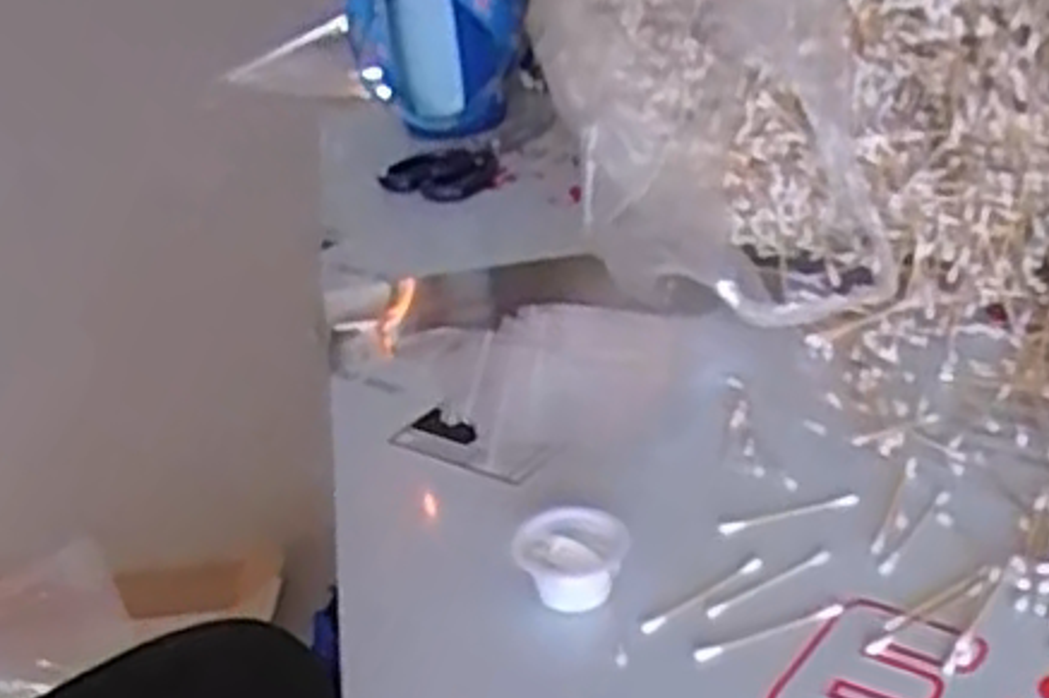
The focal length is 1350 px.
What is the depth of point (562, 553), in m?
0.621
